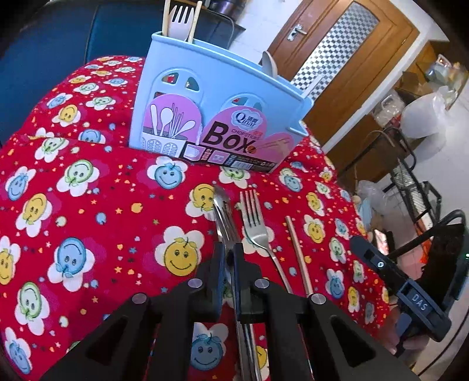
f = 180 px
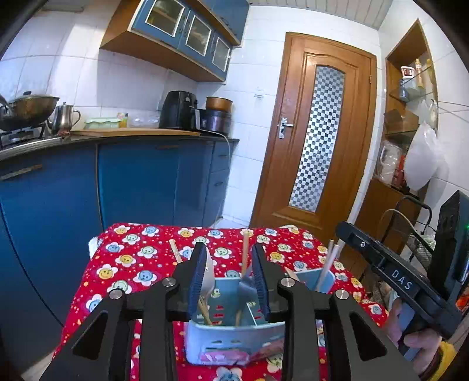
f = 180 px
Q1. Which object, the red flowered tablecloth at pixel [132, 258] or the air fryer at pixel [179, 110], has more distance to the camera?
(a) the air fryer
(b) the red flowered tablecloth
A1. a

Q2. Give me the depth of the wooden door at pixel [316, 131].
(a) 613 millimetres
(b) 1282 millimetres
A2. b

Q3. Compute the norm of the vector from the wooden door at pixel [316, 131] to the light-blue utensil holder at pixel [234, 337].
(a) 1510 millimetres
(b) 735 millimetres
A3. a

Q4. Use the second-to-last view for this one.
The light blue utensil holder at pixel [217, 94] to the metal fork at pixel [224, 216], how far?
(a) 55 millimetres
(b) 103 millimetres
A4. b

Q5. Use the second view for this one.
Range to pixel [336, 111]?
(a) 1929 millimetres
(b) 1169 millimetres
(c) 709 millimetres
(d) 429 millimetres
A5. b

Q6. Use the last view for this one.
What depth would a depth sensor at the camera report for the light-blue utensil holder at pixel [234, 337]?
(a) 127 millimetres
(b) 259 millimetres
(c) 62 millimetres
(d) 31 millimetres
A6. a

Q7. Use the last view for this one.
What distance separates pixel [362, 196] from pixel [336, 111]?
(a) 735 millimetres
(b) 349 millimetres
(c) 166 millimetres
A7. a

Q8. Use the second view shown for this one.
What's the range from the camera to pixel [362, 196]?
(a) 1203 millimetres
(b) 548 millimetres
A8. a

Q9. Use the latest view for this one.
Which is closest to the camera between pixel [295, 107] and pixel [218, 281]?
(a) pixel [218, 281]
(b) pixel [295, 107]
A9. a

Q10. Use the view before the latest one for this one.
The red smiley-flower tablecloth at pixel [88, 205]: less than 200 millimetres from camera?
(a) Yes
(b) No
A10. a

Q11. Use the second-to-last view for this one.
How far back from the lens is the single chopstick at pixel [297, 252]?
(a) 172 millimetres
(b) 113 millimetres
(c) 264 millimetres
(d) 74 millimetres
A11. a

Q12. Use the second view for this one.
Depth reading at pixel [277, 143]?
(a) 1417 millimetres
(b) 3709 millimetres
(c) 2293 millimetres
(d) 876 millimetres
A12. a

